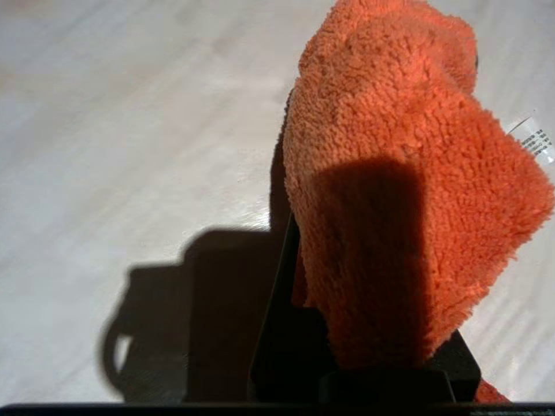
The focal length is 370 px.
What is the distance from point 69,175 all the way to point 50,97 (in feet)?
0.094

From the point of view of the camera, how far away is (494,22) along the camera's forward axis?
14.5cm

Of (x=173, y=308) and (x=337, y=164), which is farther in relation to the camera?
(x=173, y=308)

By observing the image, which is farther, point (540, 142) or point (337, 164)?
point (540, 142)

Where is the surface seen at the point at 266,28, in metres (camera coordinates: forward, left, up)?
(0.141, 0.004, 0.068)

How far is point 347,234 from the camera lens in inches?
2.48

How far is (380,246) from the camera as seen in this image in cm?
6.2

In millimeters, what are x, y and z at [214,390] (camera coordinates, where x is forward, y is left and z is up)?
(119, 20, -58)

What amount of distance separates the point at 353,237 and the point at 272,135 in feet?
0.256

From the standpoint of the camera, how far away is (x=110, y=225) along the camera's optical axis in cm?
12.6

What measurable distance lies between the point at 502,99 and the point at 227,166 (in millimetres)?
110

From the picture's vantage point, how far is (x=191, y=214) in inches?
5.01

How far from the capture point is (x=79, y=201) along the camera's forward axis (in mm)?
127

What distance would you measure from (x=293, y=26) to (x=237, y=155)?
0.056m

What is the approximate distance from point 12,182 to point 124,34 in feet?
0.206

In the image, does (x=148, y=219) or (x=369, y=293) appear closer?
(x=369, y=293)

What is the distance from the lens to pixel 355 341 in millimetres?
63

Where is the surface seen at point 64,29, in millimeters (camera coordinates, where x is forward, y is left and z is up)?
(138, 75, 63)

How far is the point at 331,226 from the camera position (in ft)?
0.215

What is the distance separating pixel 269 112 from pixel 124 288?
76 mm

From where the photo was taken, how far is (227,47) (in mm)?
139
